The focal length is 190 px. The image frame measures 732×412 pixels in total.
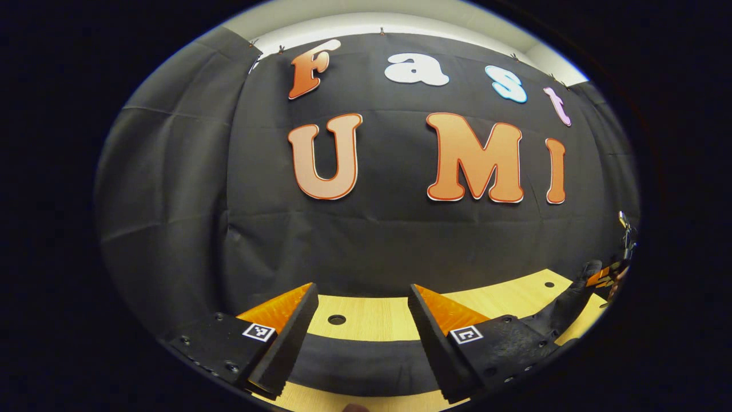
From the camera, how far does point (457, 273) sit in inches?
20.42

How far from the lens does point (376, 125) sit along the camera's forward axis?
0.482 m

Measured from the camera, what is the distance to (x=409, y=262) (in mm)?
533

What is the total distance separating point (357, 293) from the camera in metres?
0.577

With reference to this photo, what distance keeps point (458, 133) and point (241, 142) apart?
73.7cm

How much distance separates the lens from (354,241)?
548 millimetres

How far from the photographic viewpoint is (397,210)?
1.679ft

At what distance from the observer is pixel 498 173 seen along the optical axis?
0.426 m

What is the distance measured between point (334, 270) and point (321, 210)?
22.9cm

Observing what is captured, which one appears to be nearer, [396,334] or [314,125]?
[396,334]

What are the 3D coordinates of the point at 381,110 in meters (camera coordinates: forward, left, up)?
(0.469, -0.048, 0.335)

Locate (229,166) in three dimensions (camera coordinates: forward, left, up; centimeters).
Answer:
(52.6, 50.6, 18.3)

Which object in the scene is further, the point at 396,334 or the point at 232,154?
the point at 232,154

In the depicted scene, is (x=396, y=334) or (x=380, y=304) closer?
(x=396, y=334)

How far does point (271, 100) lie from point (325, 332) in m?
0.913

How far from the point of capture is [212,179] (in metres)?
0.479

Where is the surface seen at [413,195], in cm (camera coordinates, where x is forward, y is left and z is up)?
(49.7, -13.6, 4.5)

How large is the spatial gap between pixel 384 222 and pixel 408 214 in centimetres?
7.3

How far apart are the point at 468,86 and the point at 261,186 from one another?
31.05 inches

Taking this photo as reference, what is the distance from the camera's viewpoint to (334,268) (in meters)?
0.570

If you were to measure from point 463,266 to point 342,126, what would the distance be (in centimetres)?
63.3
